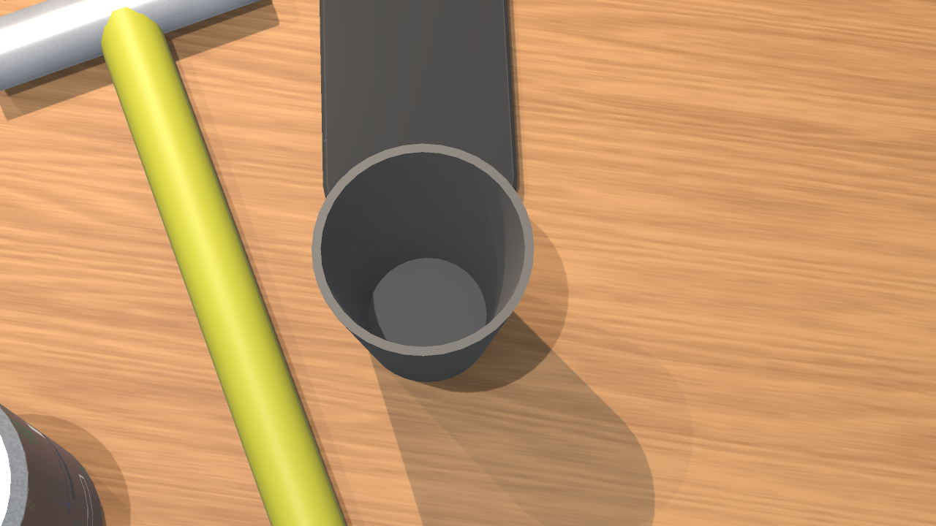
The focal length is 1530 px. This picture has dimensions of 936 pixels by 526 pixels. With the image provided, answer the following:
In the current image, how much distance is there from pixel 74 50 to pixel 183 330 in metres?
0.118

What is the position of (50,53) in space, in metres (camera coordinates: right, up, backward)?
(-0.162, 0.081, -0.592)

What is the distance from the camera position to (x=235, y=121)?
1.989 ft

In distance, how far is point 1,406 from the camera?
1.541 feet

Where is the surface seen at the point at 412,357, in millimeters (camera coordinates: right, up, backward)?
(-18, -31, -495)

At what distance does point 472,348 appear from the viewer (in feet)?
1.645

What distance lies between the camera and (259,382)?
550 mm

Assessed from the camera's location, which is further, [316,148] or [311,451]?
[316,148]

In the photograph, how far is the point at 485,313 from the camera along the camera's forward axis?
22.84 inches

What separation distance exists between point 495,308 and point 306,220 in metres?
0.089

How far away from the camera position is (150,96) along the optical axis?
0.582 m

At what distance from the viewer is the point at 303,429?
0.551 m

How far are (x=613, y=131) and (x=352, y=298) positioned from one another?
0.132 m

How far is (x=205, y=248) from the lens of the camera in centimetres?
56.4

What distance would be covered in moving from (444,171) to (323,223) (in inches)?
1.85

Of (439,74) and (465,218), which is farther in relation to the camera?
(439,74)
